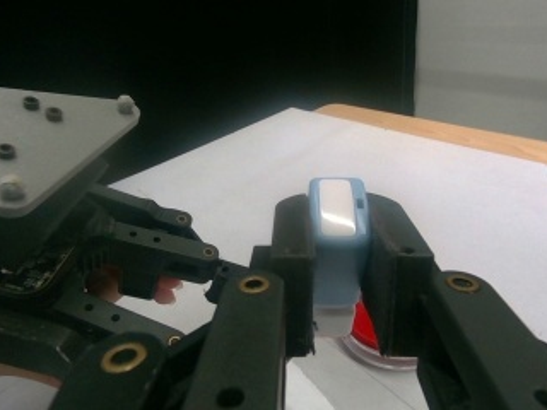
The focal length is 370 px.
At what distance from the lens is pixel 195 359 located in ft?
0.216

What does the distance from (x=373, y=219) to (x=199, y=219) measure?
317 millimetres

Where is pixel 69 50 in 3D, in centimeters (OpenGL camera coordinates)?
(-29.2, 22.3, -55.4)

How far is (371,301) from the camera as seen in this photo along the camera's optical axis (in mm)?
84

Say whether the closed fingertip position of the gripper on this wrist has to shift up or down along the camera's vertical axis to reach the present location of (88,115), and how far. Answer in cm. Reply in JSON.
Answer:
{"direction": "up", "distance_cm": 3.7}

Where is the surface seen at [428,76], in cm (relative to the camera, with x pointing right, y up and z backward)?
(69.8, 58.1, -161.7)

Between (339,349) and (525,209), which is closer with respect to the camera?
(339,349)

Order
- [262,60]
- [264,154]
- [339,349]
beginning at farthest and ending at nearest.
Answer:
[262,60] → [264,154] → [339,349]

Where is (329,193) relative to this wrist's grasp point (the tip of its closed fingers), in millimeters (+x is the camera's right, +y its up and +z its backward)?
(-3, 11, 17)

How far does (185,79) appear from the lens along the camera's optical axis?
68.5 cm

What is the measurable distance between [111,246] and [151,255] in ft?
0.051

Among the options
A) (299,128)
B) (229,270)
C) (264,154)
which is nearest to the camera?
(229,270)

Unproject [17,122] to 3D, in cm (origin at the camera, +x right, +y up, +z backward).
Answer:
(-7.2, 2.3, -11.0)

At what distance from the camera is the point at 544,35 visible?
1.266 m

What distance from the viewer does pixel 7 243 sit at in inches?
4.47

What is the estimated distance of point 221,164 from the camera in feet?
1.609

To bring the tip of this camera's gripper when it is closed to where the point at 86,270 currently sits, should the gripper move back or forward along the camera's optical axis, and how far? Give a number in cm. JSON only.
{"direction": "forward", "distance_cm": 4.4}

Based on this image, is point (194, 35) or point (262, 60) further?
point (262, 60)

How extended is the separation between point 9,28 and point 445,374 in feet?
2.095

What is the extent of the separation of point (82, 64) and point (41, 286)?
1.771 ft

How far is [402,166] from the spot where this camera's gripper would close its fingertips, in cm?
32.2

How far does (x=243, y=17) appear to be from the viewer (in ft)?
2.559

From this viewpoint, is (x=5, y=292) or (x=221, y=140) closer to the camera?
(x=5, y=292)

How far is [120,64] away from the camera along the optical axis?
0.601 metres

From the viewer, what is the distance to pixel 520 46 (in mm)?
1332

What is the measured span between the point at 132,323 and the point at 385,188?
29.5 centimetres

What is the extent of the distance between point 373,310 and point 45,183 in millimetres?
89
